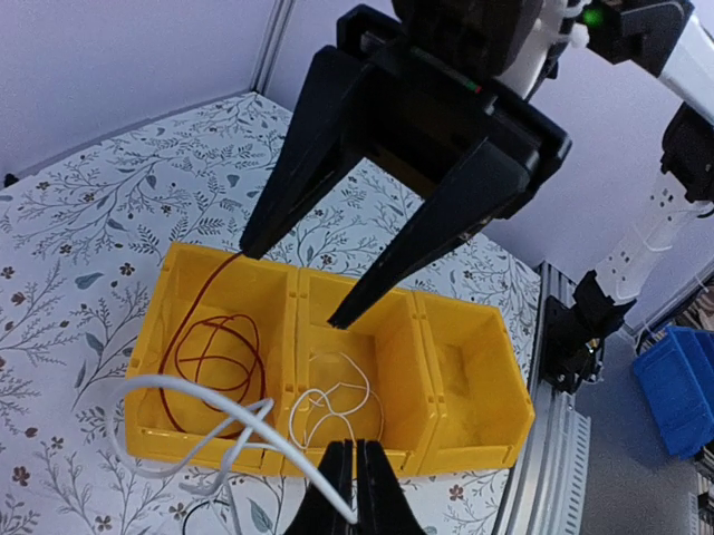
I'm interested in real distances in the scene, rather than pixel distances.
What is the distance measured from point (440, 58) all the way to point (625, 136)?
0.64 metres

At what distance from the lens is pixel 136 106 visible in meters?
0.53

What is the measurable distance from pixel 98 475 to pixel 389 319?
316 mm

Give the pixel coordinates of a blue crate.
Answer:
(682,385)

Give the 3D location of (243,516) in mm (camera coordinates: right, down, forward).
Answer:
(-88, 204, 250)

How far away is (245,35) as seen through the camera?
64.8cm

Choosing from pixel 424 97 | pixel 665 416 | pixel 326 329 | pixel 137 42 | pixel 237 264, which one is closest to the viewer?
pixel 424 97

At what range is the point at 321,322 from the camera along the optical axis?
39.9 cm

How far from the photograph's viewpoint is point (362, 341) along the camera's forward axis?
414mm

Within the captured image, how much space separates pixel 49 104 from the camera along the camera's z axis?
37.2cm

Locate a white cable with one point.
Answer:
(334, 406)

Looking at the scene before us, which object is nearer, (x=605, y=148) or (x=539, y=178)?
(x=539, y=178)

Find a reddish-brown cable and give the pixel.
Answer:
(213, 357)

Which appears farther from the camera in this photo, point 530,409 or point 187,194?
point 187,194

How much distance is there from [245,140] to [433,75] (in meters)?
0.54

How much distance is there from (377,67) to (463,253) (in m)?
0.53

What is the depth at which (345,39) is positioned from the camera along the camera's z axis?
0.439ft

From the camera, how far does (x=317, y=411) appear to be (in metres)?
0.34

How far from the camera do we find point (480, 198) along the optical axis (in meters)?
0.12

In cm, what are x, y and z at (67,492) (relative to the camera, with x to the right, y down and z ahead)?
(-22.2, 17.9, 19.9)
